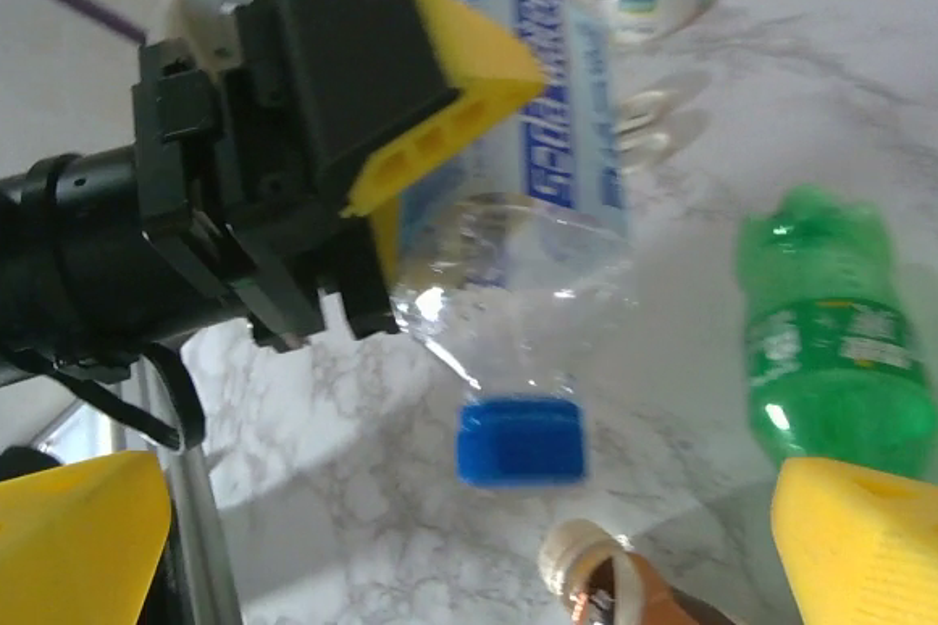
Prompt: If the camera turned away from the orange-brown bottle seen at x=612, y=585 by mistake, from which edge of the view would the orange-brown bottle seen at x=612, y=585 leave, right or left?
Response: Right

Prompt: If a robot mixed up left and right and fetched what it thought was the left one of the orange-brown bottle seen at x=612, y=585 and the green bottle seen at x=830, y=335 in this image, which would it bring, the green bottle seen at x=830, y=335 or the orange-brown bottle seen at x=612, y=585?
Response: The green bottle

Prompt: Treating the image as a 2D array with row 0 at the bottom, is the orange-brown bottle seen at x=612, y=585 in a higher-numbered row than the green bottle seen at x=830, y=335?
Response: No

